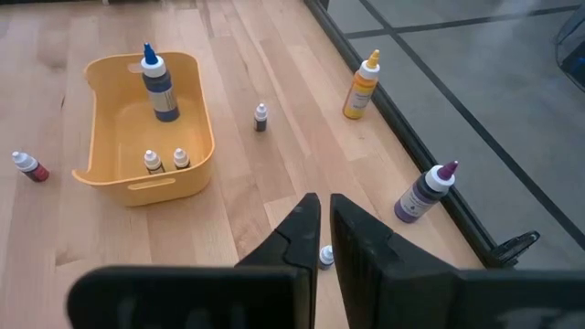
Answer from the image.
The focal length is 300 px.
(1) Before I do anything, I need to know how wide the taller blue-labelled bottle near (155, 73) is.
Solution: 33mm
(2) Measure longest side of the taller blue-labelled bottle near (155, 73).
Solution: 113mm
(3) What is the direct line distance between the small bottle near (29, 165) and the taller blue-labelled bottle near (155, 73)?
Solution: 181mm
